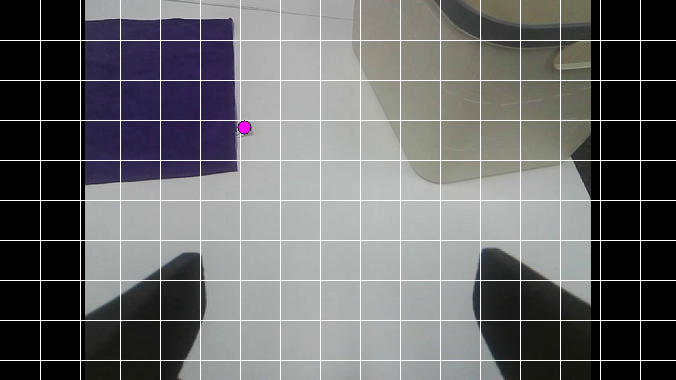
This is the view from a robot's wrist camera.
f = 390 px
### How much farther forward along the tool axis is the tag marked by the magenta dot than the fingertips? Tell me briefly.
I'd say 37.8 cm.

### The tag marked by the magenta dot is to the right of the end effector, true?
no

